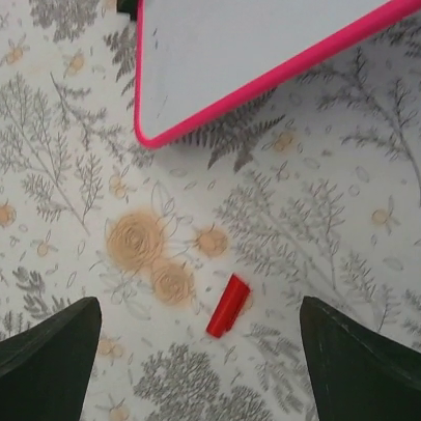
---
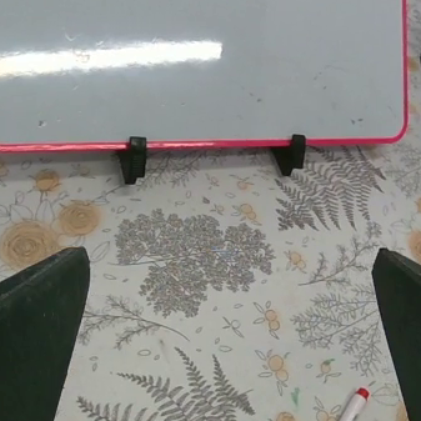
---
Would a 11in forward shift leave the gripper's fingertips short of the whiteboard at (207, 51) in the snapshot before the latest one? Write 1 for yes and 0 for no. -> 0
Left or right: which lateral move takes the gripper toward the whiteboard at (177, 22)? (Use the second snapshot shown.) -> Left.
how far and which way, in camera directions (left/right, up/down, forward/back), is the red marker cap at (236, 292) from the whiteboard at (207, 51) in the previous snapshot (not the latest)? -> Right 0.8in / down 5.1in / forward 1.8in.
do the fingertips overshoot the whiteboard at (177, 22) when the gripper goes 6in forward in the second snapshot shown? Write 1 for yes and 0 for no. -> 0
